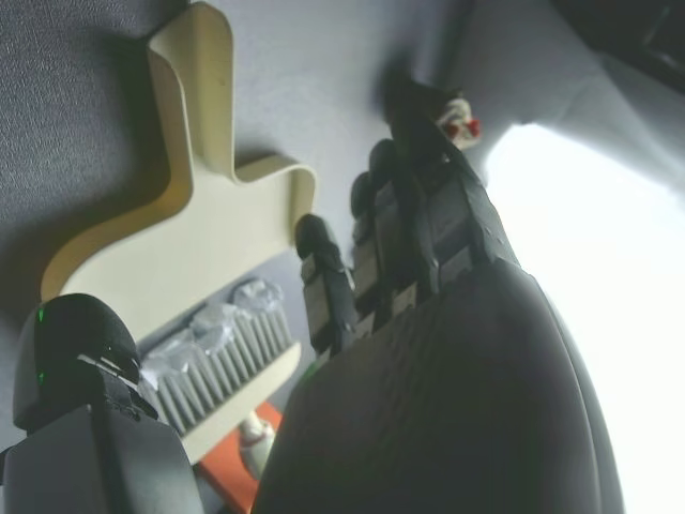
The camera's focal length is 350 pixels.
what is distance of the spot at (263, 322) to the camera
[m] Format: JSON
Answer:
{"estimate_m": 0.328}
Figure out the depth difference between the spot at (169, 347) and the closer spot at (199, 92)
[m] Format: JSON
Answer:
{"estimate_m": 0.085}
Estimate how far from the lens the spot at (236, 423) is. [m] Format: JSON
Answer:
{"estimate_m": 0.323}
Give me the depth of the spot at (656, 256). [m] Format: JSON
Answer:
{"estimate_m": 0.349}
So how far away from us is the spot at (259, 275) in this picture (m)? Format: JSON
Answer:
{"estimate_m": 0.304}
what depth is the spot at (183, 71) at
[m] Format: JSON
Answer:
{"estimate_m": 0.149}
